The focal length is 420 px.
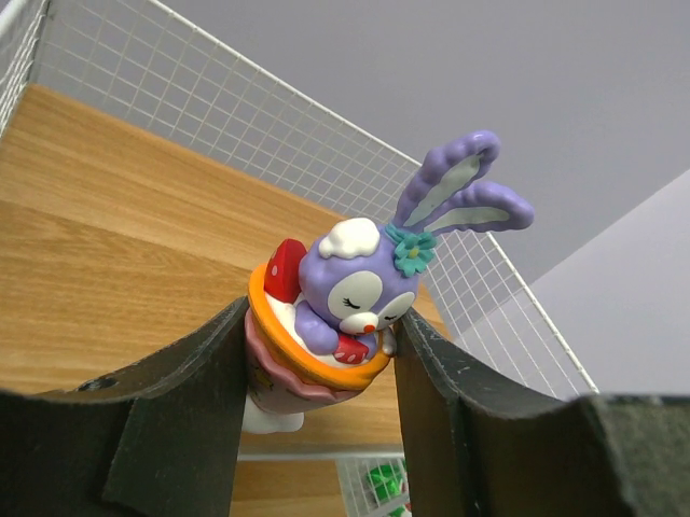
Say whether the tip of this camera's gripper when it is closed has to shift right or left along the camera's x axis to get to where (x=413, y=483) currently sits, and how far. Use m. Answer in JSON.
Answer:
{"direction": "right", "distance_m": 0.023}

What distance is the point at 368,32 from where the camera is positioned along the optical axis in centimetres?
42.1

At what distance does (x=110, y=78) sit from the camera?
339 mm

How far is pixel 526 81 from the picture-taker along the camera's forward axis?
49.9 centimetres

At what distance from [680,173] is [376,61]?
56.9 cm

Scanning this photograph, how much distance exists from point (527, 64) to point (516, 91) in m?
0.032

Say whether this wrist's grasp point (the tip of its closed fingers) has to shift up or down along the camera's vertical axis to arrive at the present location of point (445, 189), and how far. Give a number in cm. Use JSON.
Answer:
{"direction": "up", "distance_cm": 3.6}

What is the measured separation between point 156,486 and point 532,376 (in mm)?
812

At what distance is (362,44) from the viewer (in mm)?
428

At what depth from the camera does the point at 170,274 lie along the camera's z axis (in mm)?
191

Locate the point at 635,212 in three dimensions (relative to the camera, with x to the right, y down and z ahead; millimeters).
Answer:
(498, -83, 712)

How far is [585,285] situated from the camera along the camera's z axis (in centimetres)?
74.1

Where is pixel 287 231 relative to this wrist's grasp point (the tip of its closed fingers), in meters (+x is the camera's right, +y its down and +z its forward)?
(-0.031, -0.037, 0.127)

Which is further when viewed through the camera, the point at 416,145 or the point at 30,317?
the point at 416,145

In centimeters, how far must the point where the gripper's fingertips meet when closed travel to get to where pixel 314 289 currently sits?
4.0

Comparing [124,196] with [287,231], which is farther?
[287,231]

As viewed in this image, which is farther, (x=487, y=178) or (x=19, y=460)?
(x=487, y=178)

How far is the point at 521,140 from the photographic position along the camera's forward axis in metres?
0.562

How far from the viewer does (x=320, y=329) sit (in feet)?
0.376

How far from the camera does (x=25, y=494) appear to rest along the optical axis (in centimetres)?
4.6

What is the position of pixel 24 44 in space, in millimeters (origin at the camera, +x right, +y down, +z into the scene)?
(-133, -90, 174)

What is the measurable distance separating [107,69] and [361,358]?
1.120ft

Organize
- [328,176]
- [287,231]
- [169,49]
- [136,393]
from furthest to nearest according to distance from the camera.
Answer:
[328,176] → [169,49] → [287,231] → [136,393]

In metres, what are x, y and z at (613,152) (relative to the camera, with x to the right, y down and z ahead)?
(0.398, -0.160, 0.615)

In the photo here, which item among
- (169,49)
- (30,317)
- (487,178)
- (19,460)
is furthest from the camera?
(487,178)

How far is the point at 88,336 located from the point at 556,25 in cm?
53.3

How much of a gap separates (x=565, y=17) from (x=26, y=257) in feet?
1.763
